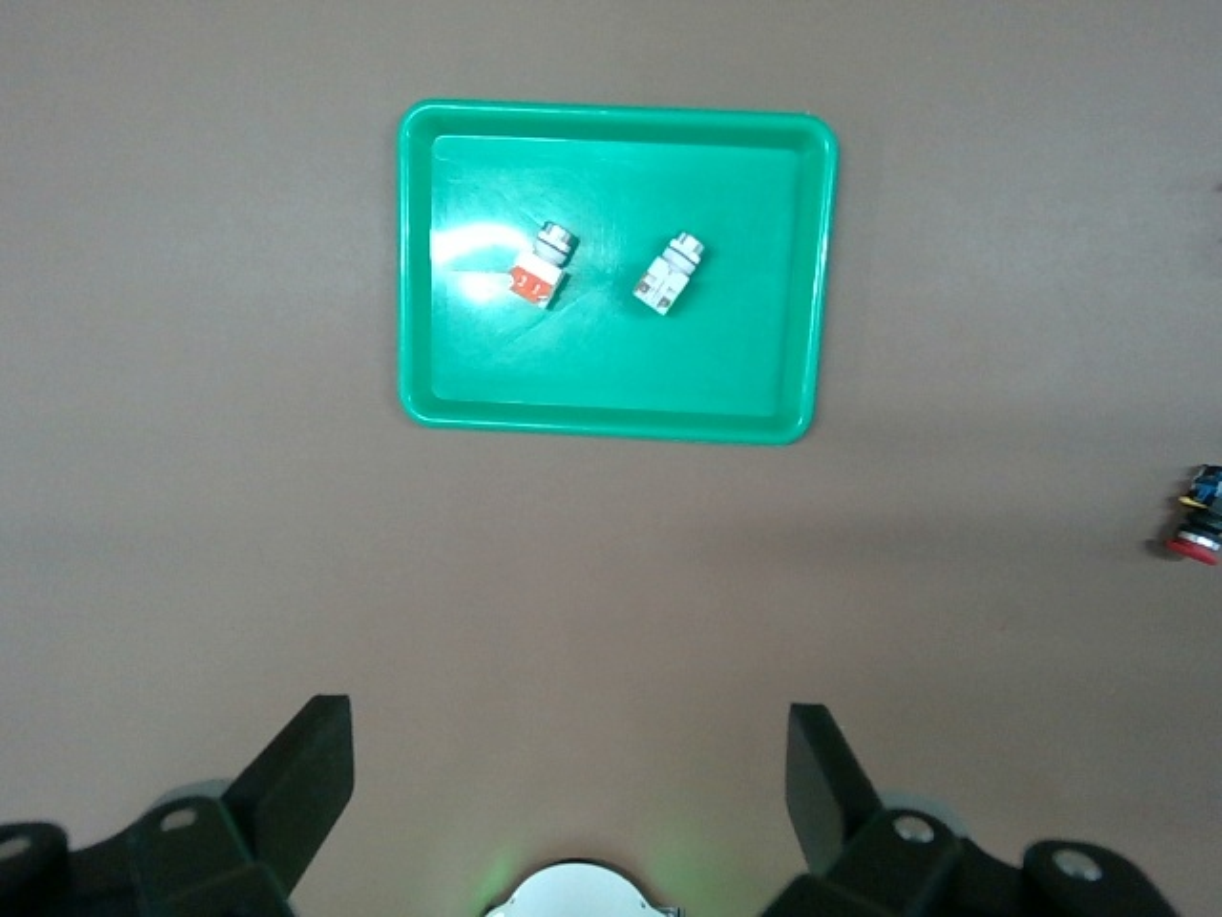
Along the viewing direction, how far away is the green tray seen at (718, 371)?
618 millimetres
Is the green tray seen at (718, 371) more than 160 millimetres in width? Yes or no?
yes
